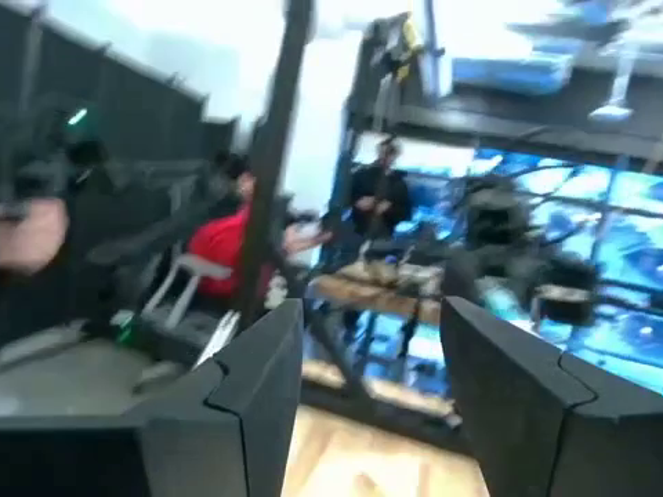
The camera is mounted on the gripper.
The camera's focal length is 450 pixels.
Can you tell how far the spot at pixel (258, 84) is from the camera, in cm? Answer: 385.4 cm or so.
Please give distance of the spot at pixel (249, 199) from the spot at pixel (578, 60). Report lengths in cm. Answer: ~429.6 cm
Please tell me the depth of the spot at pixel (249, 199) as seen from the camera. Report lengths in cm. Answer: Somewhere near 66.7 cm.
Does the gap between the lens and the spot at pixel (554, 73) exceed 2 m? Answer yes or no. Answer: Yes.
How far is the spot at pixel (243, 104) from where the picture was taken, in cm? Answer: Approximately 387.5 cm.
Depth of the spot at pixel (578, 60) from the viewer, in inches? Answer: Maybe 154.1 in.
